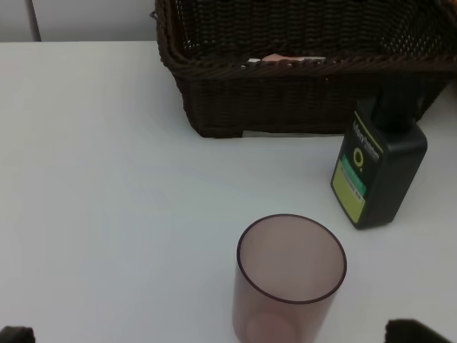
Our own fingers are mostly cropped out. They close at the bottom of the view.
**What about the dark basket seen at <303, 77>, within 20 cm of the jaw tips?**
no

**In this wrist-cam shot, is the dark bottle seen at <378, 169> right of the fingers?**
yes

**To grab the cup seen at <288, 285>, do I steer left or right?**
right

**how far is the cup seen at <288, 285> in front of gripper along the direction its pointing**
240 mm

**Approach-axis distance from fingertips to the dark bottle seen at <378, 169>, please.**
281 mm

